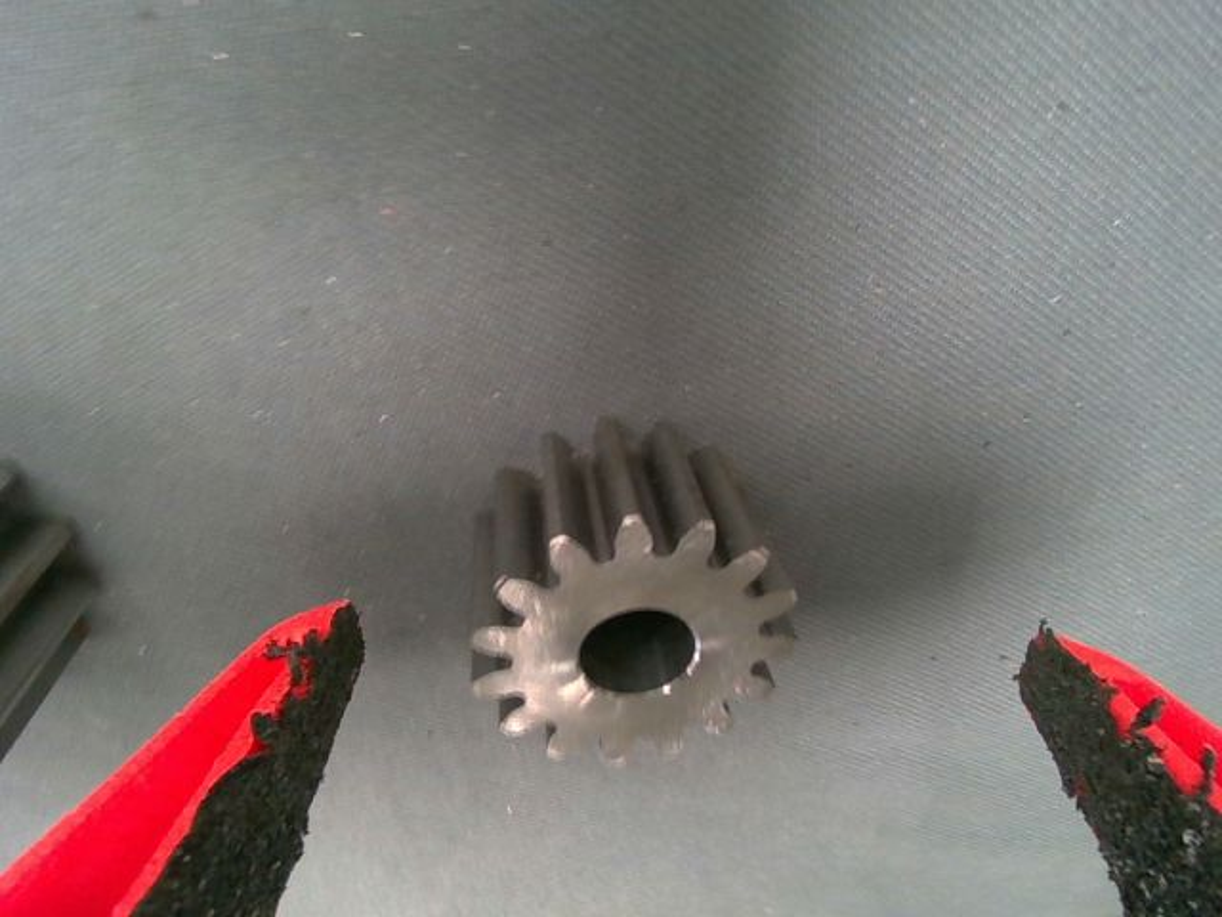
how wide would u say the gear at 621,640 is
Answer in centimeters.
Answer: 4.0 centimeters
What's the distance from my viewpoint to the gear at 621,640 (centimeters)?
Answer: 10.2 centimeters
